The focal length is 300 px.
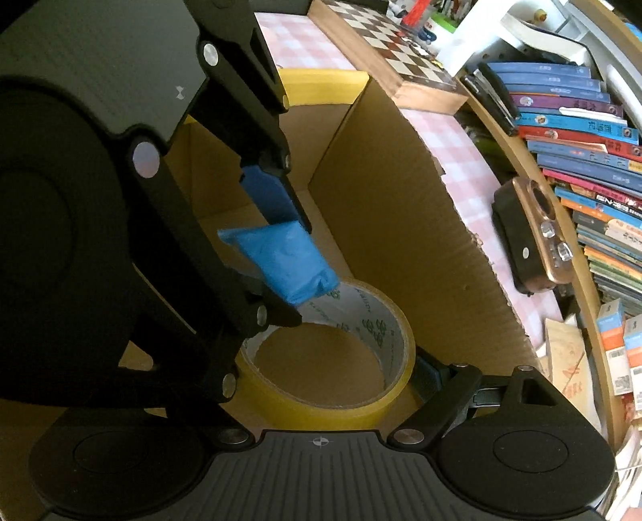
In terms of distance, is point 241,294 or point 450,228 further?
point 450,228

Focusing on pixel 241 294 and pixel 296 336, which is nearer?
pixel 241 294

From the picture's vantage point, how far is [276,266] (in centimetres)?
12.2

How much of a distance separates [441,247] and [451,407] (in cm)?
9.1

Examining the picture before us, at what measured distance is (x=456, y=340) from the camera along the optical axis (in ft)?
0.49

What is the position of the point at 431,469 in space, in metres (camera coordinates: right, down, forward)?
(0.019, 0.034, 0.042)

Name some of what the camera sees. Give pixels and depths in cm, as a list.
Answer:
- yellow tape roll (333, 361): 19.7 cm

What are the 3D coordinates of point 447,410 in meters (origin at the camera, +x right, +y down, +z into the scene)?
(0.031, 0.033, 0.065)

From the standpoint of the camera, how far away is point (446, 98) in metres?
0.34

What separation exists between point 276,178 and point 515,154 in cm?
41.1

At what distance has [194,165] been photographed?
146 mm

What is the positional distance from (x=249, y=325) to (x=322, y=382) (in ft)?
0.40

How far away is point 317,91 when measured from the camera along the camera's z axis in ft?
0.43

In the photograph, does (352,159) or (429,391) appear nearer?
(429,391)

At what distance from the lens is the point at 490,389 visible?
0.264ft

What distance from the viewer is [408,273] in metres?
0.17

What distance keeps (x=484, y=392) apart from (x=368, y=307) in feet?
0.26

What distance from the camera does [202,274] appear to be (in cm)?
6.2
